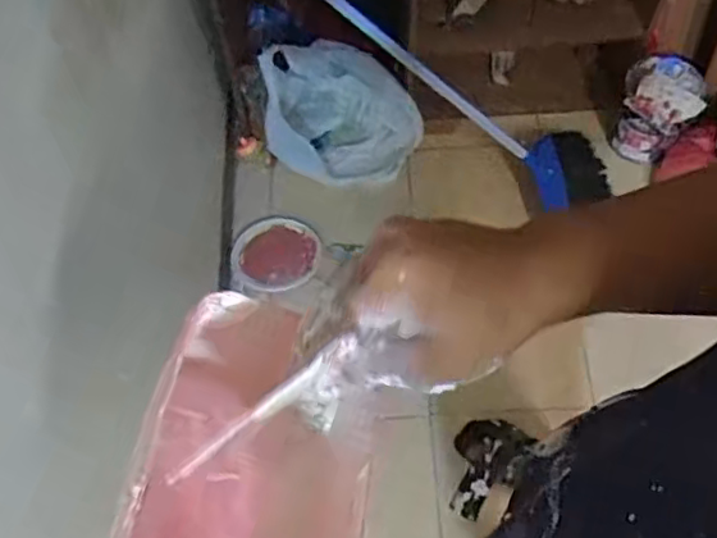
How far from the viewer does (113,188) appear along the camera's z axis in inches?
57.31

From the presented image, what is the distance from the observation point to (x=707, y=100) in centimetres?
143.8

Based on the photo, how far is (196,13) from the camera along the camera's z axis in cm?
136.6

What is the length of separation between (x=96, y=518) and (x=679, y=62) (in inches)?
53.07

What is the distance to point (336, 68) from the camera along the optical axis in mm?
1566

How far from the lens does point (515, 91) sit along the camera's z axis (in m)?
1.674

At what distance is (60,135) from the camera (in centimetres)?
99.6

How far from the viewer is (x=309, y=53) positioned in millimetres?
1510

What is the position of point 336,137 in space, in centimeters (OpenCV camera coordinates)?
(-4.7, -27.6, 157.0)

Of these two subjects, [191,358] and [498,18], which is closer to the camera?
[191,358]

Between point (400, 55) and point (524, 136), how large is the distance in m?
0.481

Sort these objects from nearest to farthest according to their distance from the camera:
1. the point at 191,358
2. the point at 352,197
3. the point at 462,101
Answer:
the point at 191,358, the point at 462,101, the point at 352,197

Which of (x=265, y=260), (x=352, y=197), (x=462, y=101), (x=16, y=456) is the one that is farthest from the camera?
(x=352, y=197)

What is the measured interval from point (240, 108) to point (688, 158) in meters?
0.914

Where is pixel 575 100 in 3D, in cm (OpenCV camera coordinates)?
(48.1, -37.3, 165.3)

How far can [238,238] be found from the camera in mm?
1522

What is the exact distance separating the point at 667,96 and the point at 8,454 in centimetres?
129.2

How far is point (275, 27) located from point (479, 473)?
4.180 feet

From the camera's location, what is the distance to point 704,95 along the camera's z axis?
1445 mm

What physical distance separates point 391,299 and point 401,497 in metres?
0.872

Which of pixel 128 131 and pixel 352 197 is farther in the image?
pixel 352 197

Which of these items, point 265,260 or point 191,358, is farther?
point 265,260

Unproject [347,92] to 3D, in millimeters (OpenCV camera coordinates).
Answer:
(-23, -372, 1576)
